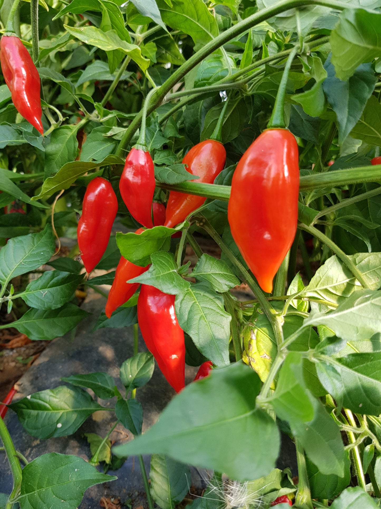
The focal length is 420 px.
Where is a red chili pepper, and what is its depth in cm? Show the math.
Location: (265, 203)
Opposite edges: (261, 287), (271, 129)
Apparent size = sqrt((271 - 261)^2 + (287 - 129)^2) = 158 px
Real size ≈ 7.0 cm
Distance = focal length * real size / apparent size = 420 * 7.0 / 158 = 18.6 cm
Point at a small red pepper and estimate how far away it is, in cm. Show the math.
Location: (163, 333)
Opposite edges: (146, 284), (179, 391)
Apparent size = sqrt((179 - 146)^2 + (391 - 284)^2) = 112 px
Real size ≈ 6.3 cm
Distance = focal length * real size / apparent size = 420 * 6.3 / 112 = 23.6 cm
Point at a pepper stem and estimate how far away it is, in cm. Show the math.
Location: (280, 97)
Opposite edges: (274, 127), (295, 46)
Apparent size = sqrt((295 - 274)^2 + (127 - 46)^2) = 84 px
Real size ≈ 3.7 cm
Distance = focal length * real size / apparent size = 420 * 3.7 / 84 = 18.5 cm
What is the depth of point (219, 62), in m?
0.25
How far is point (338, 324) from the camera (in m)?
0.18
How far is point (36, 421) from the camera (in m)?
0.28
